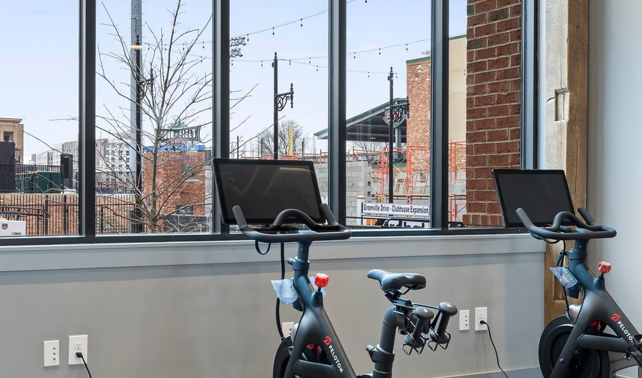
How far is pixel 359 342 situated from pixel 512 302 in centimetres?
101

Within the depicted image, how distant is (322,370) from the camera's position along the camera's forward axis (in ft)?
9.49

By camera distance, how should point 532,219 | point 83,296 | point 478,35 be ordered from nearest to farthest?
point 83,296 < point 532,219 < point 478,35

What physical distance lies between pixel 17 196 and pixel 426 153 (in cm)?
220

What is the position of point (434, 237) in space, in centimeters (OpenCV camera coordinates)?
(59, 26, 406)

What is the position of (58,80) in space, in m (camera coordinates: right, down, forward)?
(-1.15, -0.48, 3.28)

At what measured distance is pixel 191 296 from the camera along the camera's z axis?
341 centimetres

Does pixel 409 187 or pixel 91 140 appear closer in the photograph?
pixel 91 140

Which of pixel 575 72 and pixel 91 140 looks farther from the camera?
pixel 575 72

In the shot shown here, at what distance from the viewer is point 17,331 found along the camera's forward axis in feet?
9.94

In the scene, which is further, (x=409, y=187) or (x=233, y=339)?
(x=409, y=187)

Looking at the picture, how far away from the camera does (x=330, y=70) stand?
3.99 meters

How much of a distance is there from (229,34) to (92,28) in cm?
67

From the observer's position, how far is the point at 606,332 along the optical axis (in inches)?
155

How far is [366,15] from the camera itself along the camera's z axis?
4.09 metres

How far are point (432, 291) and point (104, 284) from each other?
1.73 metres

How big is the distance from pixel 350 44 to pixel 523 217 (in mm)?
1235

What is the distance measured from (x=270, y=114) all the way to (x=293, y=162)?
1.81 ft

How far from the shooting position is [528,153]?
459 centimetres

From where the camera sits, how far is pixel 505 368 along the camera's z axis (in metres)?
4.32

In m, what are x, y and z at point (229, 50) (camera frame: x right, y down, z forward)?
(-0.44, -0.66, 3.68)

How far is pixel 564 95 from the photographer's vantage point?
4408mm

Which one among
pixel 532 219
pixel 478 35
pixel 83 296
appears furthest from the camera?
pixel 478 35
